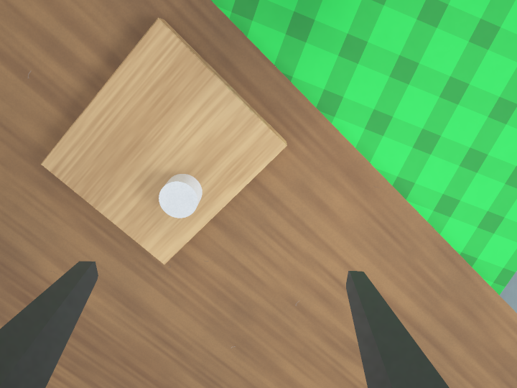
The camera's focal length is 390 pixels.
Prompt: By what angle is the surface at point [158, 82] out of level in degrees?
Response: 0°.

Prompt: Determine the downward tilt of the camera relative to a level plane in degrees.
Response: 70°.

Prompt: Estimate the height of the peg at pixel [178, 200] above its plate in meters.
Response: 0.011 metres.

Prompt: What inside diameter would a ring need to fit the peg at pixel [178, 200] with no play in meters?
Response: 0.016 metres.

